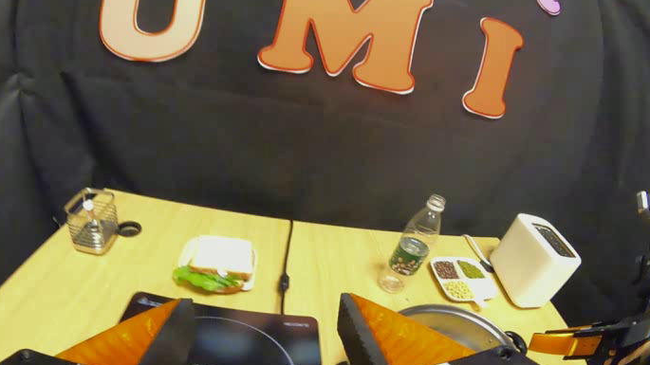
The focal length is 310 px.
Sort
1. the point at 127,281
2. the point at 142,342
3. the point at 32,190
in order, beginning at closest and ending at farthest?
the point at 142,342 < the point at 127,281 < the point at 32,190

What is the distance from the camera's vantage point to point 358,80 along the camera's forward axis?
62.2 cm

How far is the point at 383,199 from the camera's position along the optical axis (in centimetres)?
78.5

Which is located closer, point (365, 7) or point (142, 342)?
point (142, 342)

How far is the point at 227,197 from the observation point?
71.3 centimetres

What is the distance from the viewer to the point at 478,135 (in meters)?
0.72

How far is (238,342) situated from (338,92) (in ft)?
1.85

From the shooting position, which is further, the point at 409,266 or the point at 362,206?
the point at 362,206

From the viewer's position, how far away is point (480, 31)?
59.2 cm

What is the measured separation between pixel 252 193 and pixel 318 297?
342 millimetres

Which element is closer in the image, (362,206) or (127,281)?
(127,281)

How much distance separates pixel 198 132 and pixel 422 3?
0.61 meters

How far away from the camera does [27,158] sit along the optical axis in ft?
1.78

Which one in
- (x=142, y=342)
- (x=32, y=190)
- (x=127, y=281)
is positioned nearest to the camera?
(x=142, y=342)

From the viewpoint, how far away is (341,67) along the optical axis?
600 millimetres

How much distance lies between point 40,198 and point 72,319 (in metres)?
0.61

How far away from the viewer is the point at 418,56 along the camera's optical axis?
613 millimetres

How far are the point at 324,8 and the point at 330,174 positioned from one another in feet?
1.42

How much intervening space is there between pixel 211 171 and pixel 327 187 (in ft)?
0.94

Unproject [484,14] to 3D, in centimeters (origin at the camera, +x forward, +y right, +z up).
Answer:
(57.0, 42.5, 45.0)

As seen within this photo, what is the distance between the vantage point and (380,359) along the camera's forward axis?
3.58 inches

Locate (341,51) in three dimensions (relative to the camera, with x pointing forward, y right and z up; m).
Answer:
(0.583, 0.045, 0.308)

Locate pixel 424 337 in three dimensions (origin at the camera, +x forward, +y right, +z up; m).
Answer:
(0.105, 0.044, -0.071)
